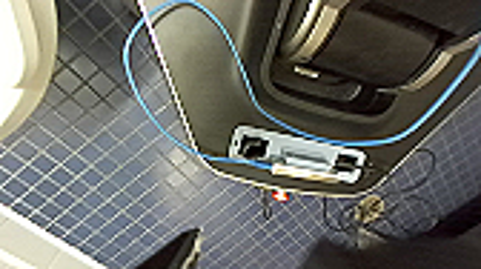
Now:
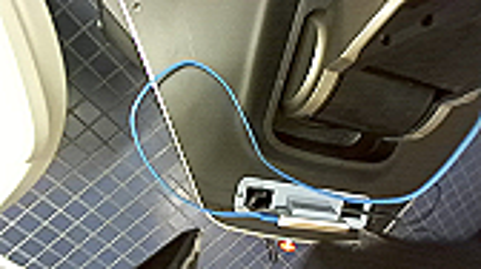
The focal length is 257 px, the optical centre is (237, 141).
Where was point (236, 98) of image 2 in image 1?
[233, 44]
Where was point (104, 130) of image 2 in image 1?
[101, 86]
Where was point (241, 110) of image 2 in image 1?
[238, 56]
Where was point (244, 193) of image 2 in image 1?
[239, 141]
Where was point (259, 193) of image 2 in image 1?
[253, 141]
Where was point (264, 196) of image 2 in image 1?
[259, 144]
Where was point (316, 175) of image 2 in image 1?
[312, 126]
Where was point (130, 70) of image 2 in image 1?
[127, 23]
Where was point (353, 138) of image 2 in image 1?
[353, 92]
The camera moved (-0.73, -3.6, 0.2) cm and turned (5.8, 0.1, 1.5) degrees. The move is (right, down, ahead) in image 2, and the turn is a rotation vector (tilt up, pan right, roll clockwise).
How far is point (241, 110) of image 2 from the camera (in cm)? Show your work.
Match in image 1: (238, 56)
Lens distortion: small
Without the rotation = (238, 56) rotated by (-5.8, -0.1, -1.5) degrees = (236, 84)
Parallax in y = 84 - 110 = -26 px
Pixels from centre = 84 - 141 = -57 px
Depth = (focal length × move down - pixels from centre × move ahead) / parallax = (257 × (-3.6) - (-57) × 0.2) / (-26) = (-925.2 - (-11.4)) / (-26) = -913.8 / (-26) = 35.1 cm
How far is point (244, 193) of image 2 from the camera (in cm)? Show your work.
Match in image 1: (239, 141)
Lens distortion: small
Without the rotation = (239, 141) rotated by (-5.8, -0.1, -1.5) degrees = (239, 167)
Parallax in y = 167 - 193 = -26 px
Pixels from centre = 167 - 141 = 26 px
Depth = (focal length × move down - pixels from centre × move ahead) / parallax = (257 × (-3.6) - 26 × 0.2) / (-26) = (-925.2 - 5.2) / (-26) = -930.4 / (-26) = 35.8 cm
